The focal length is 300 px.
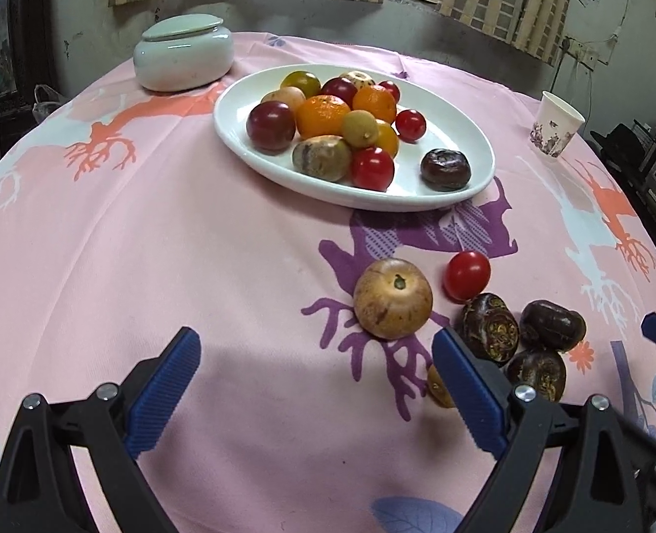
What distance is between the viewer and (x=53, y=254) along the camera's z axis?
0.142 metres

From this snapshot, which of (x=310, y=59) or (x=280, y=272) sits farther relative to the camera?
(x=310, y=59)

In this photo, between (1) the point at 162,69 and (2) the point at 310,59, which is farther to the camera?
(2) the point at 310,59

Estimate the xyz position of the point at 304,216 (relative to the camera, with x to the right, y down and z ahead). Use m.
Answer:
(-0.016, -0.033, 0.196)

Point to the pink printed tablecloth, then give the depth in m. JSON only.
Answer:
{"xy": [167, 247], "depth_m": 0.165}

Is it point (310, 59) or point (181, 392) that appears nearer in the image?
point (181, 392)

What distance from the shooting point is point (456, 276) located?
0.535 ft

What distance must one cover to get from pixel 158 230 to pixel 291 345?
0.111 metres

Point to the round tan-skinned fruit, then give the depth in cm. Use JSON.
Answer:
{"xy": [391, 298], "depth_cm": 13.8}

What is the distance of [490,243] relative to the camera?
20.9cm

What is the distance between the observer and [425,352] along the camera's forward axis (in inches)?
6.06

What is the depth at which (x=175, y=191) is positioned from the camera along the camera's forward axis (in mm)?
192

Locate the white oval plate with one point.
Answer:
(473,187)

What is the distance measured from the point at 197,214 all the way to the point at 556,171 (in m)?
0.424

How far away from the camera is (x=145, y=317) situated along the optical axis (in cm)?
13.9

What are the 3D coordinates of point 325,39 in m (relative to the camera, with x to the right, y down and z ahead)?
(0.001, -0.733, 0.787)

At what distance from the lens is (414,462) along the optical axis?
119 mm

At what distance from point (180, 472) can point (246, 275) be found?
0.362ft

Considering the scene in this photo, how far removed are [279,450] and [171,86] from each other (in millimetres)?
378

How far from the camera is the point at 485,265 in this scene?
161 millimetres
